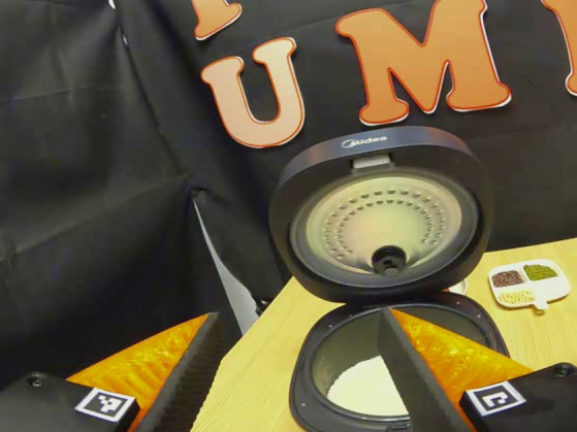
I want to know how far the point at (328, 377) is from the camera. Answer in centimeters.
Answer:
36.8 cm.
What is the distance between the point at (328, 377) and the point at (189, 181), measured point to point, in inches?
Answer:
34.9 in.
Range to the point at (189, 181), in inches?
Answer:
42.5 in.
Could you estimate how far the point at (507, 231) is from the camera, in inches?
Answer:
26.5 in.
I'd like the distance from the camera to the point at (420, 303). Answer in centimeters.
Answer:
38.5 cm.
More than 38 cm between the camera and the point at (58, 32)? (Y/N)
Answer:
Y.
